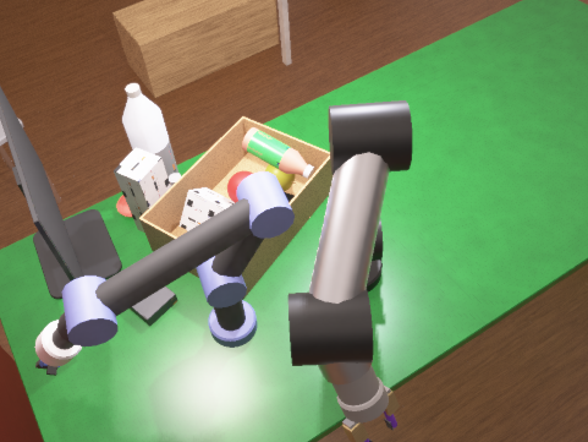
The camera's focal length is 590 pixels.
The point at (198, 247) vs the bottle seen at (275, 153), which is nearer the lens? Answer in a sentence.

That's the point at (198, 247).

Depth-wise, the point at (493, 16) or the monitor seen at (80, 227): which comes first? Answer in a sentence.

That's the monitor seen at (80, 227).

Of the point at (219, 169) and the box seen at (155, 305), which has the smaller depth? Answer in a sentence.

The box seen at (155, 305) is in front.

Camera distance of the point at (355, 120)? Answer in a sentence.

That's 0.80 m.

Is it the point at (225, 344) or the point at (528, 402) that's farther from the camera? Tell me briefly.

Looks like the point at (528, 402).

The point at (484, 212) — depth? Tell me briefly.

Estimated at 1.39 m.

